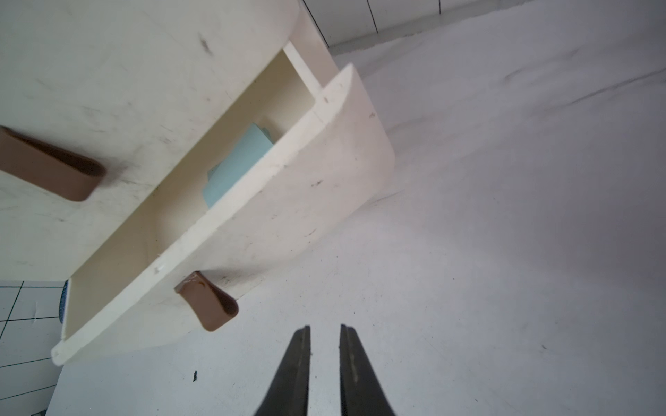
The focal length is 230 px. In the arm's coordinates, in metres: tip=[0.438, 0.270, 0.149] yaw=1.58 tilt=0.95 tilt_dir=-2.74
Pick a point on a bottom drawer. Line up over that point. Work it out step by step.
Bottom drawer: pixel (327, 165)
Going straight down, the gripper lands at: (396, 325)
Offset right in the image ~ 0.005 m (as if seen from straight overhead; perspective puts the point's pixel left of the landing spot)
Offset up in the image ~ 0.073 m
Image right, in the arm's axes = (cos(yaw), sin(yaw)) = (cos(1.58), sin(1.58)) = (-0.009, 1.000)
Image up, in the arm's axes = (-sin(yaw), cos(yaw)) = (-1.000, -0.009)
Move = offset right * image right + offset up * image up = 0.005 * (-0.009, 1.000) + 0.073 * (-1.000, -0.009) = (-0.073, 0.004) m
Target = tip + move = (0.438, 0.270) + (-0.073, 0.004) = (0.365, 0.274) m
Length of the move = sqrt((-0.073)**2 + 0.004**2) = 0.073 m
Lined up already (within 0.02 m)? 0.073 >= 0.02, so no
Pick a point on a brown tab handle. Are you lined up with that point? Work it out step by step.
Brown tab handle: pixel (213, 305)
Going straight down, the gripper lands at: (396, 325)
Offset right in the image ~ -0.074 m
Offset up in the image ~ 0.014 m
Image right, in the arm's axes = (cos(yaw), sin(yaw)) = (cos(1.58), sin(1.58)) = (-0.009, 1.000)
Image up, in the arm's axes = (-sin(yaw), cos(yaw)) = (-1.000, -0.009)
Move = offset right * image right + offset up * image up = -0.074 * (-0.009, 1.000) + 0.014 * (-1.000, -0.009) = (-0.013, -0.074) m
Target = tip + move = (0.438, 0.270) + (-0.013, -0.074) = (0.425, 0.196) m
Length of the move = sqrt((-0.013)**2 + (-0.074)**2) = 0.075 m
Lined up (within 0.02 m)? 0.075 >= 0.02, so no
